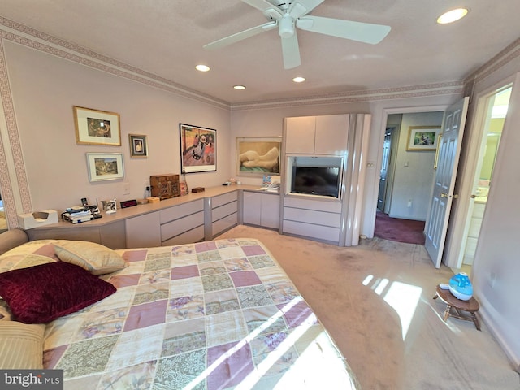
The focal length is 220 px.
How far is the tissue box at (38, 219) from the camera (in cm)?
200.6
